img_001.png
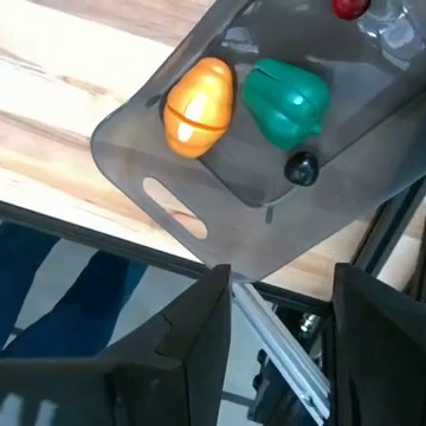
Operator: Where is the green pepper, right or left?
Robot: right
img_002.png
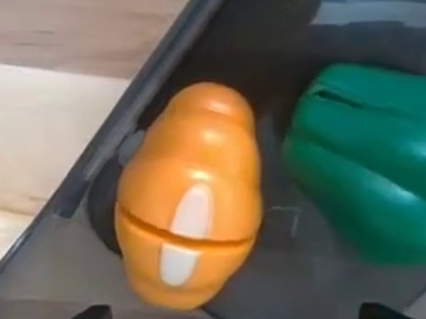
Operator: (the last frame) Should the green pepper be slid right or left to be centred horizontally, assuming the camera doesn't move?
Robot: left
